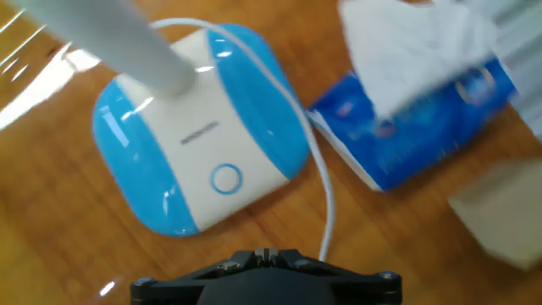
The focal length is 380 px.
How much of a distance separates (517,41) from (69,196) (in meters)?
0.429

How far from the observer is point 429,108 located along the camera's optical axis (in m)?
0.290

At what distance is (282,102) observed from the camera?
1.086 ft

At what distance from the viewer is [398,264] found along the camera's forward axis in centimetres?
34.3

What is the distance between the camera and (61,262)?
1.147 feet

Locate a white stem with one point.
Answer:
[140,46]

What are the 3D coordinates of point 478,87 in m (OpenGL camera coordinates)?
(0.154, 0.046, -0.289)

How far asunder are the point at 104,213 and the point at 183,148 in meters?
0.101

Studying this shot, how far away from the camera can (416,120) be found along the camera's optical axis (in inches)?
11.44

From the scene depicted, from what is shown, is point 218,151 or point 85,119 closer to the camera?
point 218,151

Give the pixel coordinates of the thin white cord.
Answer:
(329, 200)

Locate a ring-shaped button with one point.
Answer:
[226, 179]

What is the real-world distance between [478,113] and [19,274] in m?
0.417

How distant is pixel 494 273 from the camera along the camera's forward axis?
34.1 cm

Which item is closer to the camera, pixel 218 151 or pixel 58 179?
pixel 218 151

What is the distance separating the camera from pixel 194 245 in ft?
1.138

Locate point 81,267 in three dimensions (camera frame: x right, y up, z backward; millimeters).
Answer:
(-174, -107, -349)

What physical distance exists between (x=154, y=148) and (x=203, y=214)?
69 millimetres

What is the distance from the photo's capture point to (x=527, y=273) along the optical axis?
1.115ft
